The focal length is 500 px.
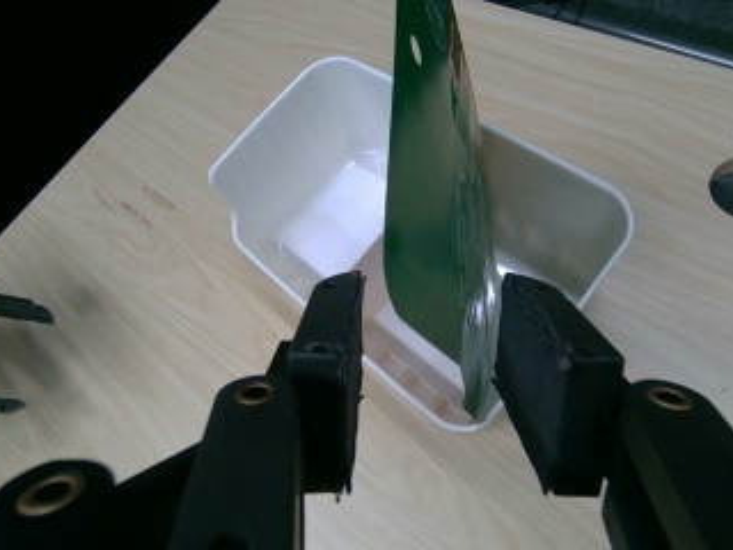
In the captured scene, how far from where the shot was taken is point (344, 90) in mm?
349

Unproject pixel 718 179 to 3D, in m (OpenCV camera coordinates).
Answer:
(0.242, -0.066, 0.334)

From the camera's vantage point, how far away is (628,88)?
0.36 meters

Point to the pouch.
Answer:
(436, 218)

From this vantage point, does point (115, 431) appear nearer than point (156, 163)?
Yes

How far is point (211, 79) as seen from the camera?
1.680 ft

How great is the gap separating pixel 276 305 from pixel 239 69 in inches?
10.56

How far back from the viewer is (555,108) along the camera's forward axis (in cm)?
37.5

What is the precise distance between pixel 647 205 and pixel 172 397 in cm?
36.4

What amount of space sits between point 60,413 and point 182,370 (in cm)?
11.3

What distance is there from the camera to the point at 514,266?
1.109 feet

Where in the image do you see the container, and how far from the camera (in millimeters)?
(292, 173), 369 millimeters

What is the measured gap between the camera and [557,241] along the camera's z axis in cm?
31.4

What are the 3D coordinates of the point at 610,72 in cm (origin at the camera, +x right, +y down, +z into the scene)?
(18.6, -15.5, 37.3)

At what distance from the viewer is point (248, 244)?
1.159 feet

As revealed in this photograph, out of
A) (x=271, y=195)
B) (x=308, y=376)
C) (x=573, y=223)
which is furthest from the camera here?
(x=271, y=195)

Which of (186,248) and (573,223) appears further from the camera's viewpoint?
(186,248)

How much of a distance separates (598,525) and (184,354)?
0.30 metres

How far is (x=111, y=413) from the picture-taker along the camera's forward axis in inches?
15.35
